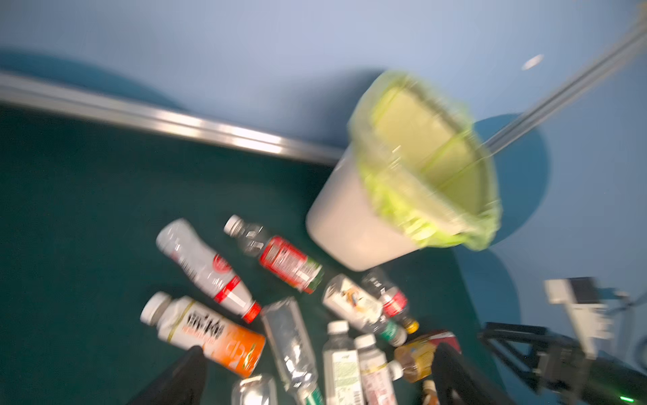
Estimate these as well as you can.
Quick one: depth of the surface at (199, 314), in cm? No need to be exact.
35cm.
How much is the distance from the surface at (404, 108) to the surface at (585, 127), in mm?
471mm.
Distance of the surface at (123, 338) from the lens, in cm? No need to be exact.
34cm.
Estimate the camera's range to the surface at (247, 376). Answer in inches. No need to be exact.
14in.
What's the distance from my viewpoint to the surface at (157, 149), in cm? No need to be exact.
48cm.
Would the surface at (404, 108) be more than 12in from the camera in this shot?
Yes.
